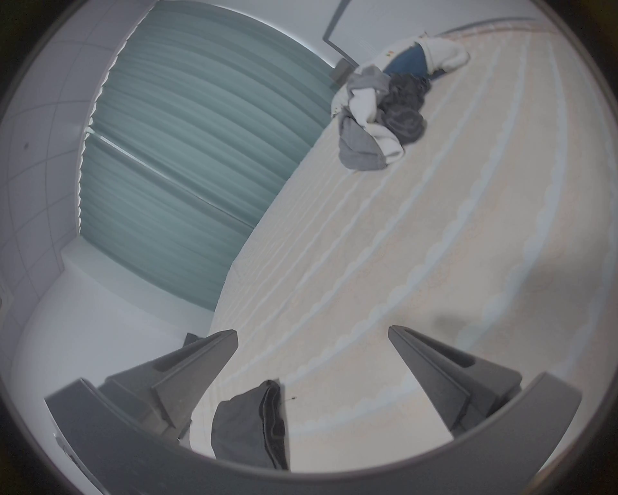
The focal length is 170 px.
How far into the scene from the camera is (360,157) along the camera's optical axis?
0.303 meters

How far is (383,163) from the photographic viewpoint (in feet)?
0.881

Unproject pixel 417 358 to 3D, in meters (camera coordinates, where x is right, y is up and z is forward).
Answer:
(0.049, -0.050, 0.059)

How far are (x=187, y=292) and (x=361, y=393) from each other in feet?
8.658

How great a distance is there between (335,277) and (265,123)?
1.518m

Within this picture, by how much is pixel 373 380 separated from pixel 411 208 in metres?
0.199

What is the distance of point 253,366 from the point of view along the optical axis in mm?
312

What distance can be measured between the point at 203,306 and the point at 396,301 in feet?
9.151

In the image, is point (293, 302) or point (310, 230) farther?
point (310, 230)

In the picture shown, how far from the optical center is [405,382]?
0.107m

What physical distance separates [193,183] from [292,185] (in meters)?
1.138

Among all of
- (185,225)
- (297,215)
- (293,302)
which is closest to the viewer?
(293,302)

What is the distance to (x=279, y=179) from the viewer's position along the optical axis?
1.487 m

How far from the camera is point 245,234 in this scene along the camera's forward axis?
1727 mm

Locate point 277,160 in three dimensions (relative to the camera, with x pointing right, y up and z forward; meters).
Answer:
(-0.282, 0.788, 1.395)

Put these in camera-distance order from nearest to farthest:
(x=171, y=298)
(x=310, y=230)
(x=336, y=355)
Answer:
(x=336, y=355) → (x=310, y=230) → (x=171, y=298)

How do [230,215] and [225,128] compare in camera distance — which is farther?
[230,215]

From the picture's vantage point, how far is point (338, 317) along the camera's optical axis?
0.684 feet

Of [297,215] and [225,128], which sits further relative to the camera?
[225,128]

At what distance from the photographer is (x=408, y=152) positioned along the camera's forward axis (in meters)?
0.234

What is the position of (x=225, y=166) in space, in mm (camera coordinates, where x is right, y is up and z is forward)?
(-762, 745, 1335)

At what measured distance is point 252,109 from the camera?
111.9cm

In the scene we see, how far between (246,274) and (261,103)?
1.384 m
